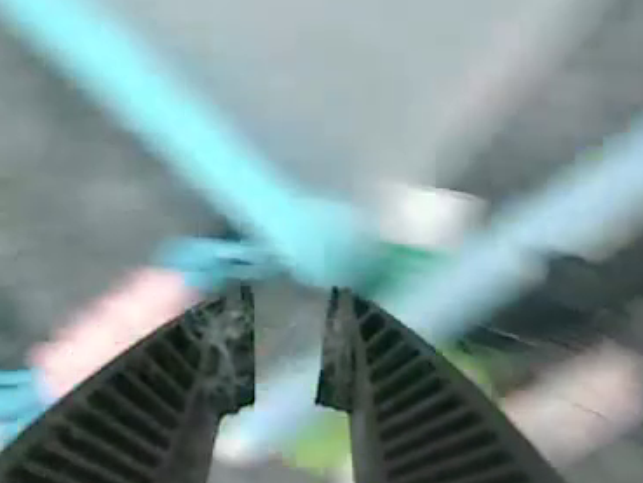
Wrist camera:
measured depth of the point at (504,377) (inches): 7.5
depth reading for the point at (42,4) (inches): 6.5
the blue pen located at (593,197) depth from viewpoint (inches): 7.2
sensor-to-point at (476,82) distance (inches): 7.0
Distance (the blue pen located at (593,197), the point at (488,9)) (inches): 1.9
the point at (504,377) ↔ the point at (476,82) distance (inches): 2.7
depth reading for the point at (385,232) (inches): 7.2
